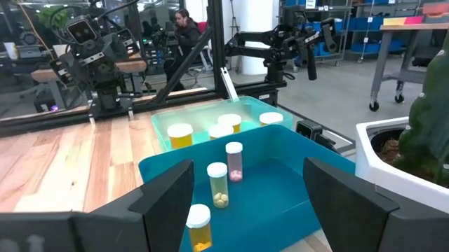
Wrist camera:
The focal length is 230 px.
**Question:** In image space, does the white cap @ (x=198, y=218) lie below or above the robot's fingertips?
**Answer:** below

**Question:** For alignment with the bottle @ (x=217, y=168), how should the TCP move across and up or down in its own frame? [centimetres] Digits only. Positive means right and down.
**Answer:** (-2.3, 9.8)

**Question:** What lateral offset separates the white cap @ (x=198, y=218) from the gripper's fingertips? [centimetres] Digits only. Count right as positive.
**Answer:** -3.8

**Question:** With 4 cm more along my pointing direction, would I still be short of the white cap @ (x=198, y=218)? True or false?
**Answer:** true

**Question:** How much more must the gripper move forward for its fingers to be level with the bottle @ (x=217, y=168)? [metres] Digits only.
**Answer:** 0.169

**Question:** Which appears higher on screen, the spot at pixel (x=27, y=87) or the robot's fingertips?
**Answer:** the spot at pixel (x=27, y=87)

